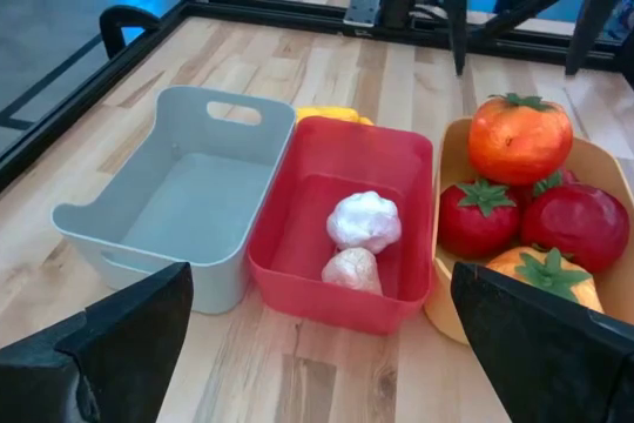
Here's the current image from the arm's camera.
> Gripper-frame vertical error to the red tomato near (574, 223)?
4.0 centimeters down
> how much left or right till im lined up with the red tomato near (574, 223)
19.1 centimeters to the right
